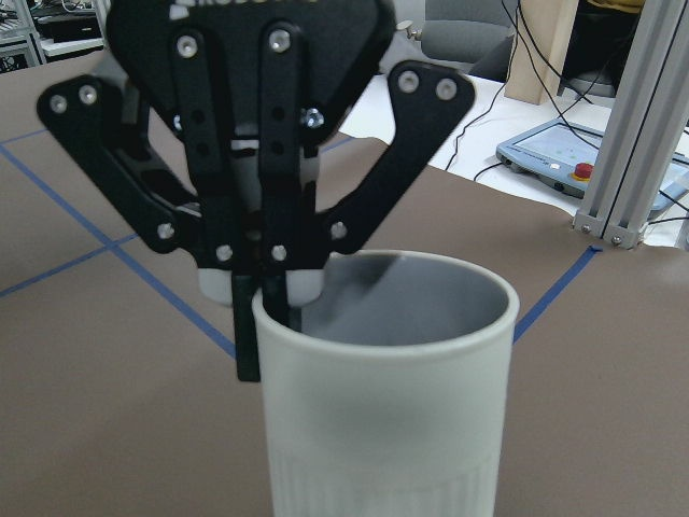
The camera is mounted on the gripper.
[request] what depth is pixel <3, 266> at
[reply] 21.0 inches.
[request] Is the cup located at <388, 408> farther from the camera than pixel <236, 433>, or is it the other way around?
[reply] Pixel <236, 433>.
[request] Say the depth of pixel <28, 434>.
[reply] 14.5 inches.
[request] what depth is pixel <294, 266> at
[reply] 6.4 inches.
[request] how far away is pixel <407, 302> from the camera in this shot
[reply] 8.2 inches.
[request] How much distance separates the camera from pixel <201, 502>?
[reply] 12.8 inches.
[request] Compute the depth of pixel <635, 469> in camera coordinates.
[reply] 13.4 inches.
